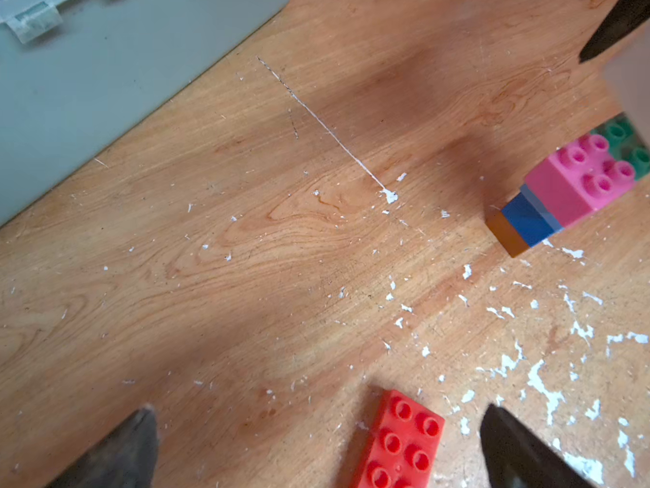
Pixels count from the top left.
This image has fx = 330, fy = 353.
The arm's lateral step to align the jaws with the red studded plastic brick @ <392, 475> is 4 centimetres to the right.
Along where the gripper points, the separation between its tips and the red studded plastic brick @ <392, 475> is 4 centimetres.
